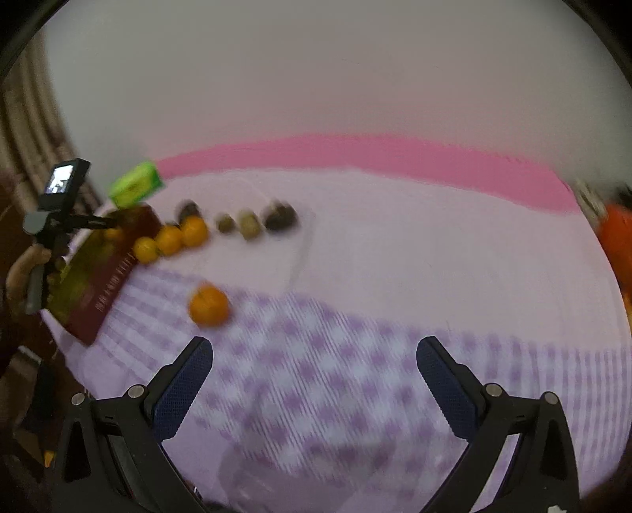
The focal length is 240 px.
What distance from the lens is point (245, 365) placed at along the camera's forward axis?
7.39 inches

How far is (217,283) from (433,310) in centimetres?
21.9

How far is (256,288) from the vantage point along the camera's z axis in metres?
0.240

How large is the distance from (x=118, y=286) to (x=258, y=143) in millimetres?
441

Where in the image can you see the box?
(100, 276)

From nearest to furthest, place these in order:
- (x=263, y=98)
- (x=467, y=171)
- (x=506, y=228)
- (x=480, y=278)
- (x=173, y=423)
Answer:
(x=173, y=423) < (x=480, y=278) < (x=506, y=228) < (x=467, y=171) < (x=263, y=98)

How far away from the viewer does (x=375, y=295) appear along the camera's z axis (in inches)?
8.58

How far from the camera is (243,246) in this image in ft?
0.932

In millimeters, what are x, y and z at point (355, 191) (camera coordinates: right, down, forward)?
(57, -106, 328)

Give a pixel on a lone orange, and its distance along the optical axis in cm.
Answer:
(209,305), 20.2 cm

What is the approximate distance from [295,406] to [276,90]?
1.780ft

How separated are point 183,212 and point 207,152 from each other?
0.334 metres

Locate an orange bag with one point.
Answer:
(616, 236)

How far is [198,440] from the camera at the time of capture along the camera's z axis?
143 millimetres

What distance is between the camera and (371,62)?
0.321m

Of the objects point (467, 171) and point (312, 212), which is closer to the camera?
point (312, 212)

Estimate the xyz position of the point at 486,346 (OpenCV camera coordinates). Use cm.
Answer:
(14.9, 6.9, 16.6)

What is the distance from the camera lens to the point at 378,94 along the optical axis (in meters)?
0.369

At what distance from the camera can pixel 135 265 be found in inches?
11.38
